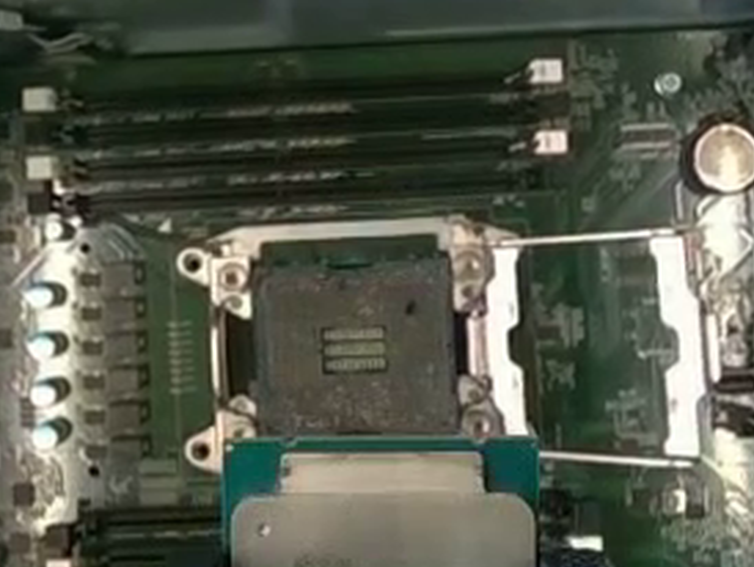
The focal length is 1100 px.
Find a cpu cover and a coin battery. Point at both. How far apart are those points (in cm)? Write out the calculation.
Cpu cover: pixel (609, 342), depth: about 32.4 cm
Coin battery: pixel (725, 161), depth: about 32.3 cm
Gap in the image plane: about 6.4 cm
Depth gap = 32.4 - 32.3 = 0.1 cm
Distance = sqrt(gap in the image plane^2 + depth gap^2) = sqrt(6.4^2 + 0.1^2) = 6.4 cm
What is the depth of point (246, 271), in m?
0.32
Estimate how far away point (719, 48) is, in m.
0.33
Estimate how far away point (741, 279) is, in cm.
32.5
